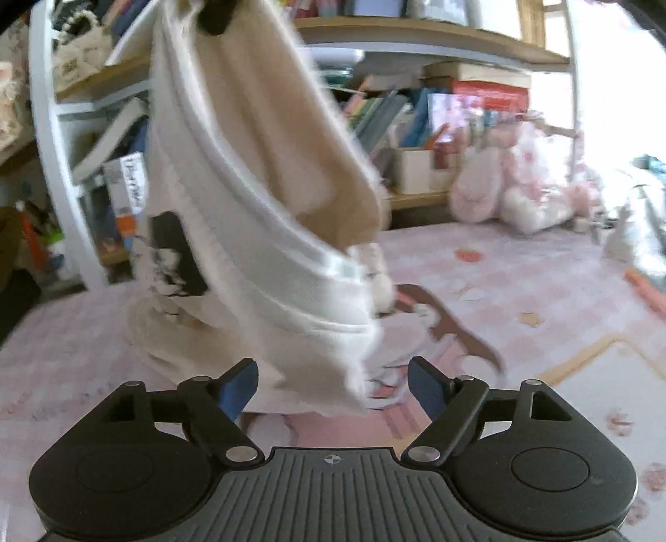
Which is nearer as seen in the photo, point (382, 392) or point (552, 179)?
point (382, 392)

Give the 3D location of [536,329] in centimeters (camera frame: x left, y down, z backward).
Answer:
(-19.4, 4.0, -25.3)

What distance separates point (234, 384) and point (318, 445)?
4.20 inches

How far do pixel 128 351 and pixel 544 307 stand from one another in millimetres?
445

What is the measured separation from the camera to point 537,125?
45.6 centimetres

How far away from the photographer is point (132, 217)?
0.388 m

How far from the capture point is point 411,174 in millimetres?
465

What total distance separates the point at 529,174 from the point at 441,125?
6.62 inches

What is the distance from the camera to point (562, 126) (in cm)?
45.4

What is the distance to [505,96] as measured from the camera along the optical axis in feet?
1.480

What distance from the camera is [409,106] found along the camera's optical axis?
1.492ft

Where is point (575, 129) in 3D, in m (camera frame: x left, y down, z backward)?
(-0.487, -0.322, -0.426)

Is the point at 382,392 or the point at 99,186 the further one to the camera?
the point at 99,186

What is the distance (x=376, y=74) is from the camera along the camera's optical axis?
47.4 centimetres

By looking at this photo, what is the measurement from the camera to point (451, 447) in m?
0.062

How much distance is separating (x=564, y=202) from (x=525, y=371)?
0.350 meters

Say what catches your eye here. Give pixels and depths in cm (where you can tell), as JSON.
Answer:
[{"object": "pink mat", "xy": [520, 292], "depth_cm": 30.4}, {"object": "cream garment", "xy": [258, 208]}]
